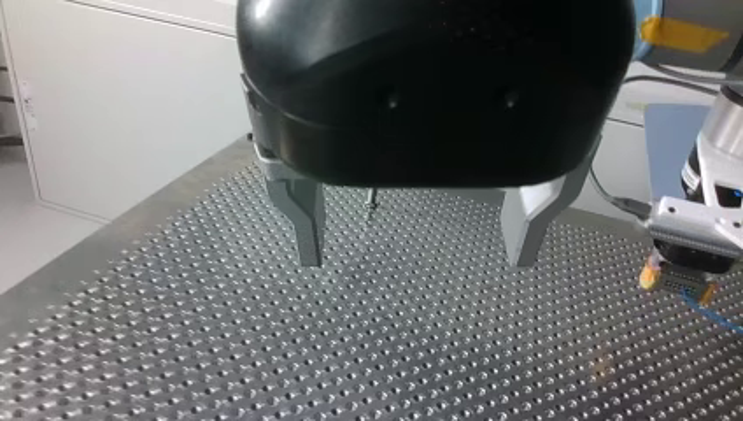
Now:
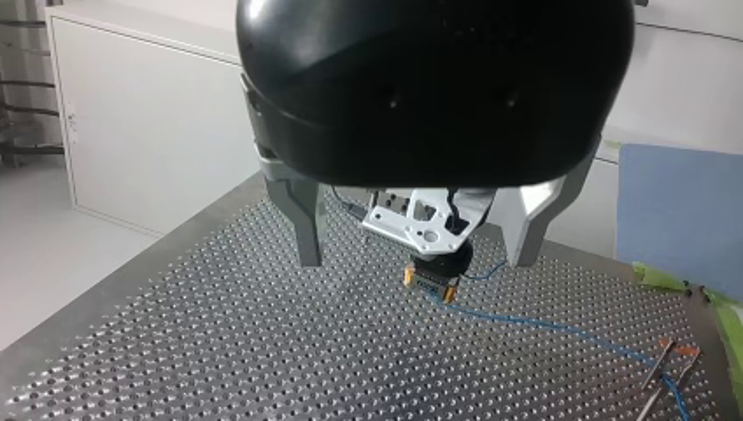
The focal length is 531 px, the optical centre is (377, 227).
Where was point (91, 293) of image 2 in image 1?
[16, 291]
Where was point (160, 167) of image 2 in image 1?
[129, 153]
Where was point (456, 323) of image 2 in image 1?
[491, 312]
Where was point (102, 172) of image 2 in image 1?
[65, 162]
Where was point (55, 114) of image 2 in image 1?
[10, 100]
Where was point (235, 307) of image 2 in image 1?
[209, 303]
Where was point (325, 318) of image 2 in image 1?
[326, 312]
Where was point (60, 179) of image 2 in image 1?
[21, 174]
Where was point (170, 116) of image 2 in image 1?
[137, 94]
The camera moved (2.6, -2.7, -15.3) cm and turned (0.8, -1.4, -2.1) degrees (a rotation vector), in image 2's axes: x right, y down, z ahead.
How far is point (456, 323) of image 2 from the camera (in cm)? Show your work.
Same point in image 1: (491, 312)
Lens distortion: small
Corrected for the turn = (491, 312) rotated by (-0.8, 1.4, 2.1) degrees = (502, 325)
Shift in x = 502 - 456 = 46 px
Pixels from centre = 502 - 377 = 125 px
Depth = (focal length * move right - pixels from centre * move ahead) / shift = (531 * 2.6 - 125 * (-15.3)) / 46 = (1380.6 - (-1912.5)) / 46 = 3293.1 / 46 = 71.6 cm
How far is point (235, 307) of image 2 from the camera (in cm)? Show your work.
Same point in image 1: (209, 303)
Lens distortion: small
Corrected for the turn = (209, 303) rotated by (-0.8, 1.4, 2.1) degrees = (220, 304)
Shift in x = 220 - 235 = -15 px
Pixels from centre = 220 - 377 = -157 px
Depth = (focal length * move right - pixels from centre * move ahead) / shift = (531 * 2.6 - (-157) * (-15.3)) / (-15) = (1380.6 - 2402.1) / (-15) = -1021.5 / (-15) = 68.1 cm
